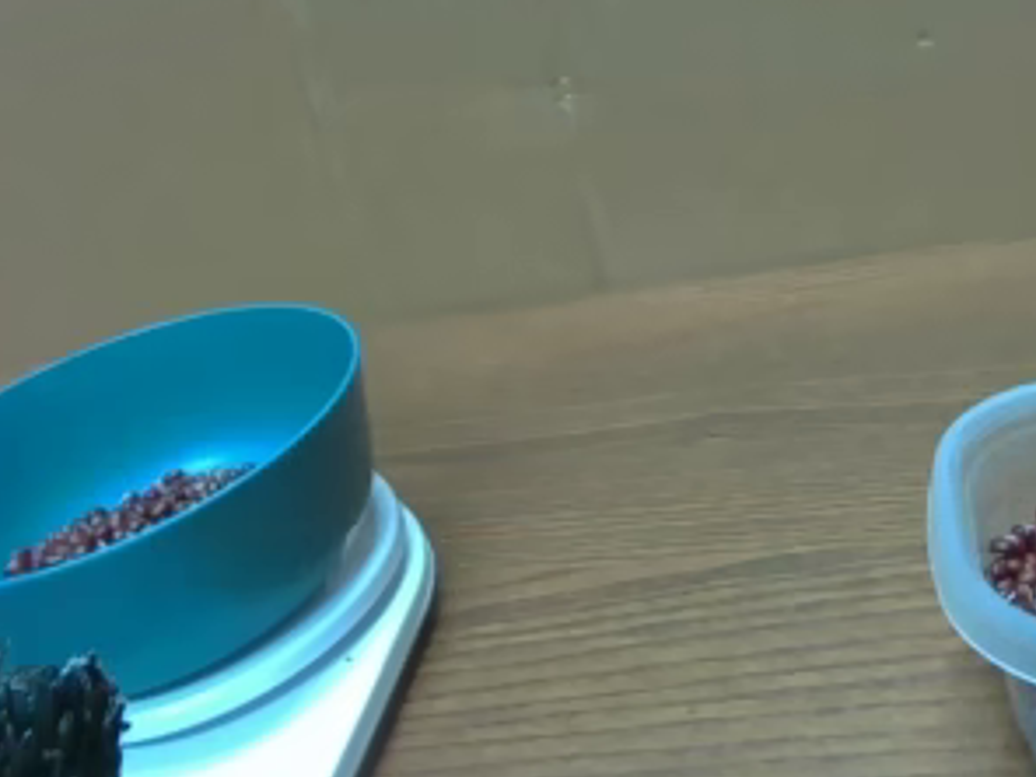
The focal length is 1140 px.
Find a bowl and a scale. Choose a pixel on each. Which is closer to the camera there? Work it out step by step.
Bowl: at (229, 386), depth ≈ 44.9 cm
Scale: at (250, 740), depth ≈ 34.4 cm
Compare the depths: 34.4 < 44.9
Closer: scale
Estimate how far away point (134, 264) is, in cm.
69.9
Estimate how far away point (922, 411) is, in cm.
47.6
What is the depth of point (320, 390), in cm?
42.9
